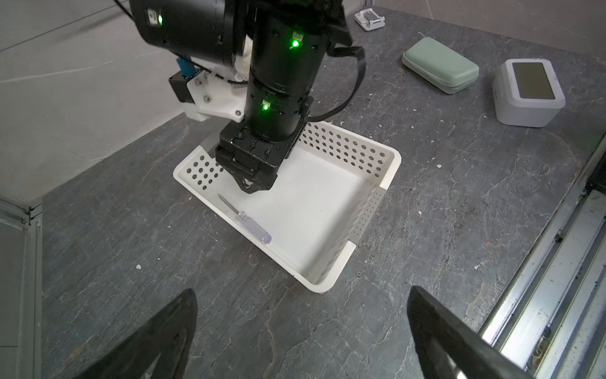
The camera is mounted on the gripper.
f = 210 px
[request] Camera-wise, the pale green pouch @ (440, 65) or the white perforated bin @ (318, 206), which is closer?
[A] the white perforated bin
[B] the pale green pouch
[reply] [A]
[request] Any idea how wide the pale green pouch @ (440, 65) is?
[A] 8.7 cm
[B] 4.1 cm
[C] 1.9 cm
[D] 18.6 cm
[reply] [A]
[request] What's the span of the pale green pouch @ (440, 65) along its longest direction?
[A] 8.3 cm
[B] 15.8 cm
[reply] [B]
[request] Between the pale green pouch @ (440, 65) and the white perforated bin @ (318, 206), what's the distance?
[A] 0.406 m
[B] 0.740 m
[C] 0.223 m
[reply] [A]
